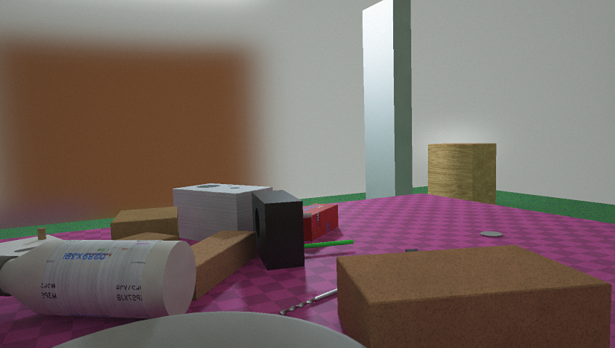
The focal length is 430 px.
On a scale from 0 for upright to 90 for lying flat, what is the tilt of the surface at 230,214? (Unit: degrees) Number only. 0
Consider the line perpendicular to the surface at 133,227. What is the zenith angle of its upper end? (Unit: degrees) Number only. 90
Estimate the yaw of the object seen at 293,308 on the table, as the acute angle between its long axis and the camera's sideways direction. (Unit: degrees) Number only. 44
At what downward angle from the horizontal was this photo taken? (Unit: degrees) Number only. 5
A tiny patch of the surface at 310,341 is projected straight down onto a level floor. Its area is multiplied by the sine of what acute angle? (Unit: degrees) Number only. 67
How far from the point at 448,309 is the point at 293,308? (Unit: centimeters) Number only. 12.6
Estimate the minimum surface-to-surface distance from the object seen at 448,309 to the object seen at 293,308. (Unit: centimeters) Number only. 2.8
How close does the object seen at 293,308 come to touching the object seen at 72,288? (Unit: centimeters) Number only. 6.9
